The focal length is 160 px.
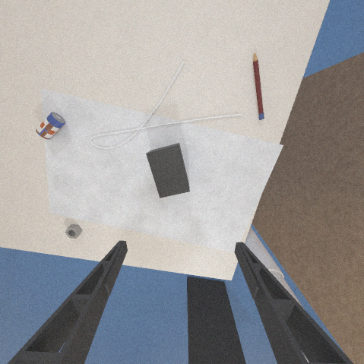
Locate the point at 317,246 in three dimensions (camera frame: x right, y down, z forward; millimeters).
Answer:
(445, 215, 538)

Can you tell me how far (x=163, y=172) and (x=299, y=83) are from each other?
13.90 inches

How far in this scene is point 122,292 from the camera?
5.503 feet

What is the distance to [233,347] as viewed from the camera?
109.0cm

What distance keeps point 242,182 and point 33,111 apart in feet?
1.85

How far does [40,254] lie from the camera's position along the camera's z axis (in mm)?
1535

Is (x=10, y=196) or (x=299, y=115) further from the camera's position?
(x=299, y=115)

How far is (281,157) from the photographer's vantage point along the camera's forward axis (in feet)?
2.64

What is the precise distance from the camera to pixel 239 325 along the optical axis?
1807mm

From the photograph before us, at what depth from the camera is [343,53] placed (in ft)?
3.36

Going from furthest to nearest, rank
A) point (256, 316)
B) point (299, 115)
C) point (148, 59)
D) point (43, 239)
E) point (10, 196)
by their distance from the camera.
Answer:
point (256, 316)
point (299, 115)
point (43, 239)
point (10, 196)
point (148, 59)

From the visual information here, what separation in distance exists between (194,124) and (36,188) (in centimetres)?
48.8

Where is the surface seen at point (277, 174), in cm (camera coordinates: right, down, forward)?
(47.1, -3.5, 81.8)

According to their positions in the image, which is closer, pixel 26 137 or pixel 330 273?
pixel 26 137

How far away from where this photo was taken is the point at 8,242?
515 millimetres

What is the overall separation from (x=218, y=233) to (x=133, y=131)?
0.38 metres

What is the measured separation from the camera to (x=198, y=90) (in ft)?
1.23
